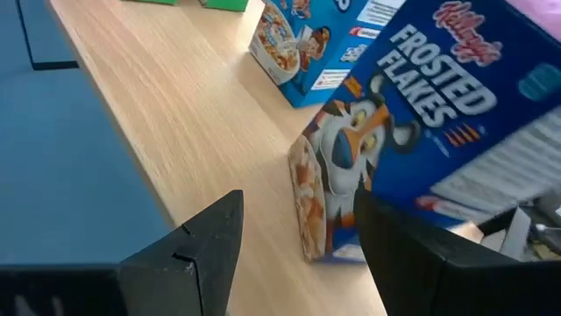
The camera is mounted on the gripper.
Query: my fingertips and the box at column 314, row 34: how far apart (centimetres)? Number only.
Result: 12.4
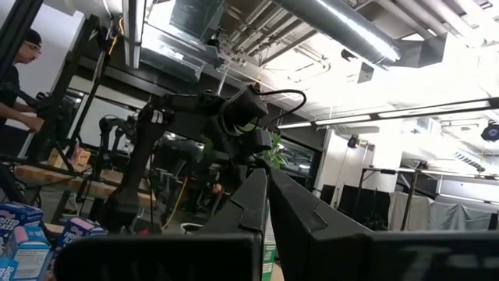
Query: my fingertips and the box at column 28, row 246: how far apart (centimetres)? Number only.
Result: 44.6
